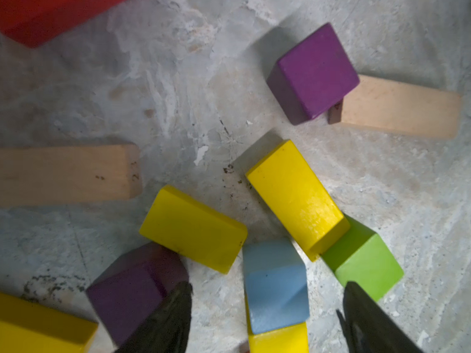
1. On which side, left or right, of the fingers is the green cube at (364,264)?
right
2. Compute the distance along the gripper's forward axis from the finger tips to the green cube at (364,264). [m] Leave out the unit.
0.012
